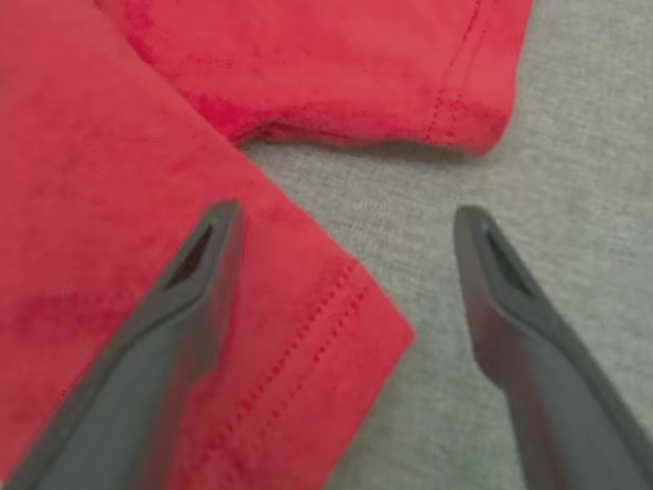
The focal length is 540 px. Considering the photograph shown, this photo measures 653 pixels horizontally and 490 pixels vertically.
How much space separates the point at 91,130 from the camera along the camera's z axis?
0.370 feet

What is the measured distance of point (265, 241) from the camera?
0.374 feet

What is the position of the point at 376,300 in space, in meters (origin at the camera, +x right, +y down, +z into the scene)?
(0.011, 0.011, 0.115)

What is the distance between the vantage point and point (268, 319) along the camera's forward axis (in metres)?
0.110

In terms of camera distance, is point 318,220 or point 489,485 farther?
point 318,220

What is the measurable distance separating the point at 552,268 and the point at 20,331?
10.8cm

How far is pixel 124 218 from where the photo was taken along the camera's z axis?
0.359ft

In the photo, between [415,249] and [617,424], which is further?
[415,249]

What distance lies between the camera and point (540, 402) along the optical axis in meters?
0.070

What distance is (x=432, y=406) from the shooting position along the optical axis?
0.109 meters

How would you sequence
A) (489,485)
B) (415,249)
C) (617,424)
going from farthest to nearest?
(415,249)
(489,485)
(617,424)

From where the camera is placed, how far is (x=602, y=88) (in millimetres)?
144

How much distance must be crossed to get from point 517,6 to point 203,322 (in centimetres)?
13.2

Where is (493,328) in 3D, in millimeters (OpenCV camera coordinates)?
(26, 13, 83)

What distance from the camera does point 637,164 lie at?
0.434ft

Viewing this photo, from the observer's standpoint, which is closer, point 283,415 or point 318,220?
point 283,415

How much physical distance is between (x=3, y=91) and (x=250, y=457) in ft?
0.294

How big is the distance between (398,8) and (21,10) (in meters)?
0.099

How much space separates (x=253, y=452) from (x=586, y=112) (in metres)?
0.117

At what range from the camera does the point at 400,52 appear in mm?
143

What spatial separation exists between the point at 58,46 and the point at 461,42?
0.337ft

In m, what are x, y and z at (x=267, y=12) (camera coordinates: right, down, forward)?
(-0.017, -0.068, 0.152)

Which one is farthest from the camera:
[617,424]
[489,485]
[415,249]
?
[415,249]
